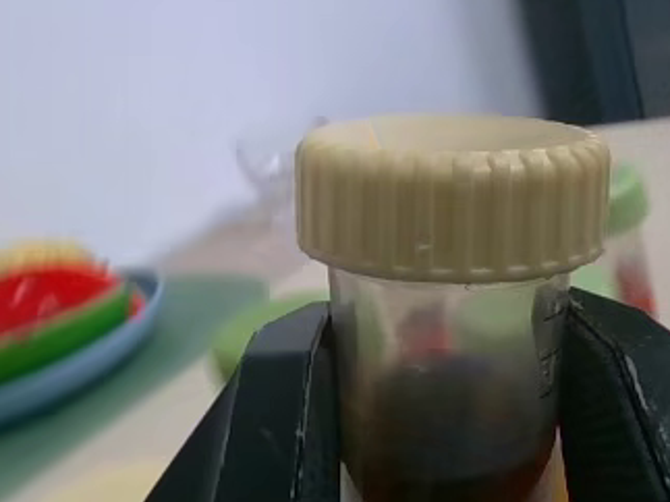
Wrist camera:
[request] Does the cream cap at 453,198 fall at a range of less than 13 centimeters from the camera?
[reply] yes
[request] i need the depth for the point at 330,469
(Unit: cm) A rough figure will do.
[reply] approximately 8 centimeters
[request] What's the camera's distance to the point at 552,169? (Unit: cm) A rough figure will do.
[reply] approximately 7 centimeters
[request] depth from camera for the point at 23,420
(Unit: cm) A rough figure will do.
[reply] approximately 49 centimeters
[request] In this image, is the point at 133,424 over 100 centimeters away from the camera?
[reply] no
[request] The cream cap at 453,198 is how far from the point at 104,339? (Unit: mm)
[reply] approximately 448 millimeters
